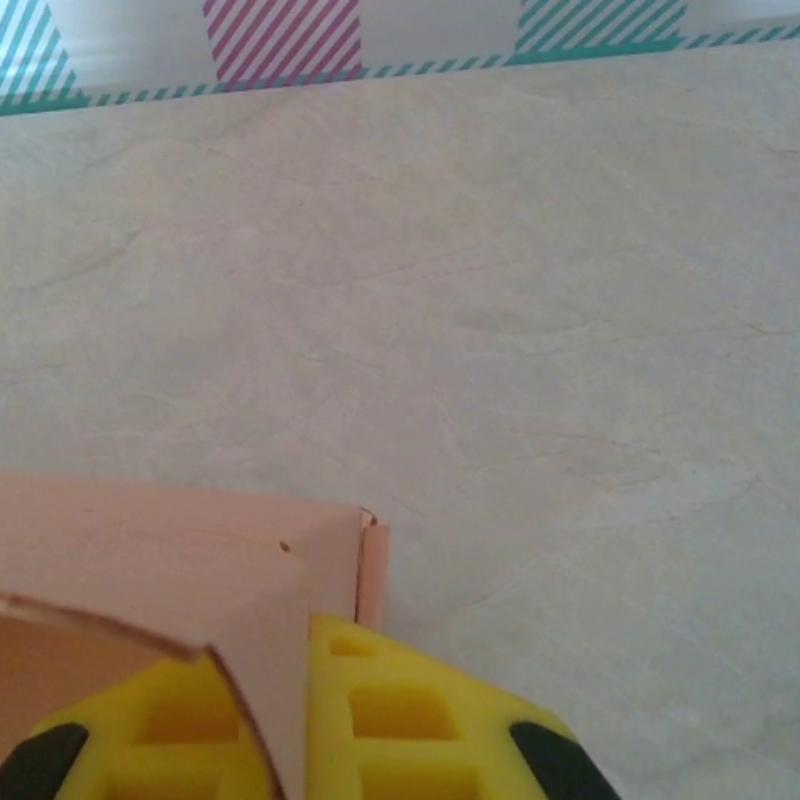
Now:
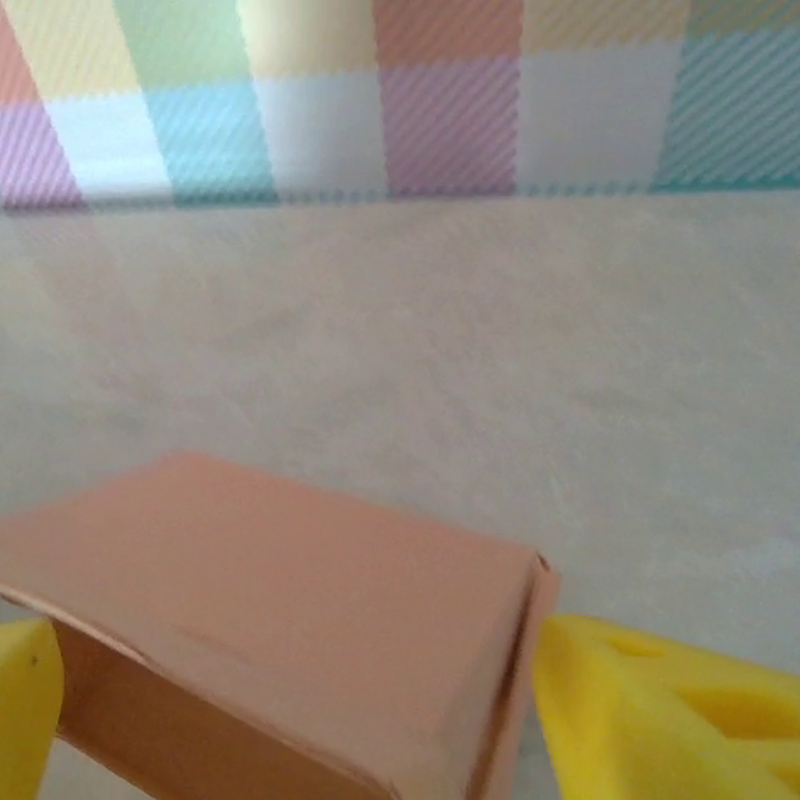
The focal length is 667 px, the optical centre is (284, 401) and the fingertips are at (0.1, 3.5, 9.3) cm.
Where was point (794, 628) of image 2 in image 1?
[723, 572]
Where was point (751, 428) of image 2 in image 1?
[652, 336]
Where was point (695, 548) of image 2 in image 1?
[609, 490]
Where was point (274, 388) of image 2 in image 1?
[98, 345]
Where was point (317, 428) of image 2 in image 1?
[154, 393]
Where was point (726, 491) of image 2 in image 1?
[634, 415]
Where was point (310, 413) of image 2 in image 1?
[145, 374]
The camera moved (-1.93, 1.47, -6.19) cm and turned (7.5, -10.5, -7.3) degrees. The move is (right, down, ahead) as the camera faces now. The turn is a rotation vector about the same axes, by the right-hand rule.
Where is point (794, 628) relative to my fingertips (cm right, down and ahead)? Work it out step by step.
Same point in image 1: (723, 572)
Lens distortion: small
Without the rotation = (723, 572) rotated by (-7.5, 10.5, 7.3) degrees = (918, 782)
Disparity in y = 782 - 628 = 154 px
Pixels from centre = 782 - 401 = 381 px
Depth = (focal length · move down - pixels from centre · move ahead) / disparity = (667 · 1.47 - 381 · (-6.19)) / 154 = (980.49 - (-2358.39)) / 154 = 3338.88 / 154 = 21.7 cm
Right of the camera ≈ 16.8 cm
Down from the camera ≈ 7.5 cm
From the fingertips = (right, down, depth) - fingertips = (16.8, 7.5, 21.7) - (0.1, 3.5, 9.3) = (16.7, 4.0, 12.4) cm
Between the fingers? no
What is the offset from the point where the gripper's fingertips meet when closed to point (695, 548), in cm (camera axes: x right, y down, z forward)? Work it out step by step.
Same point in image 1: (609, 490)
Lens distortion: small
Without the rotation = (609, 490) rotated by (-7.5, 10.5, 7.3) degrees = (769, 653)
Disparity in y = 653 - 548 = 105 px
Pixels from centre = 653 - 401 = 252 px
Depth = (focal length · move down - pixels from centre · move ahead) / disparity = (667 · 1.47 - 252 · (-6.19)) / 105 = (980.49 - (-1559.88)) / 105 = 2540.37 / 105 = 24.2 cm
Right of the camera ≈ 15.1 cm
Down from the camera ≈ 5.4 cm
From the fingertips = (right, down, depth) - fingertips = (15.1, 5.4, 24.2) - (0.1, 3.5, 9.3) = (15.0, 1.9, 14.9) cm
Between the fingers? no
